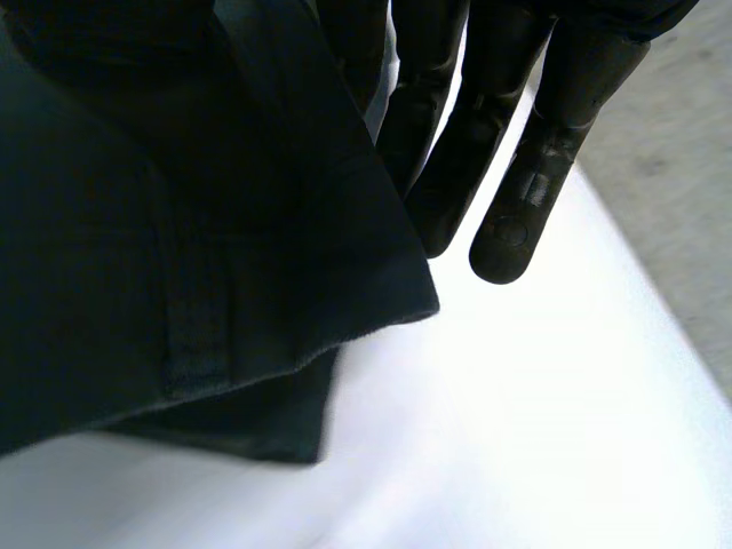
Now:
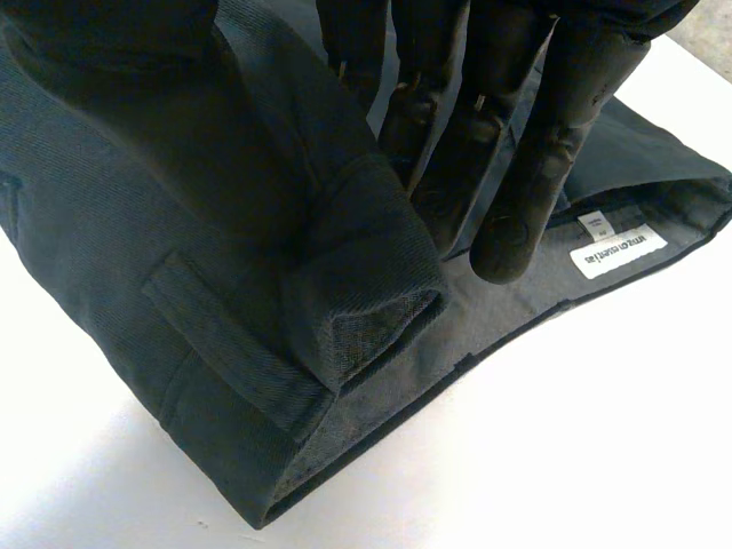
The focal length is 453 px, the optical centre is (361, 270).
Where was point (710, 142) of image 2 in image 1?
[560, 265]
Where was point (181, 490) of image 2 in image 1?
out of view
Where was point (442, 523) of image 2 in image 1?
out of view
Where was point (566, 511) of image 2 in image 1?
out of view
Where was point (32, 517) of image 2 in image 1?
out of view
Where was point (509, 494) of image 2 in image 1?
out of view
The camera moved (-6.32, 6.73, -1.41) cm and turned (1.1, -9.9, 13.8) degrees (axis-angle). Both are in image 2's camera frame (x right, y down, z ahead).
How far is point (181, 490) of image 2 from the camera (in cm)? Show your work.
Same point in image 1: out of view, so can't triangulate
Estimated depth ≈ 15.9 cm
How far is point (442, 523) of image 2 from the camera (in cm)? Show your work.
Same point in image 1: out of view, so can't triangulate
Estimated depth ≈ 17.0 cm
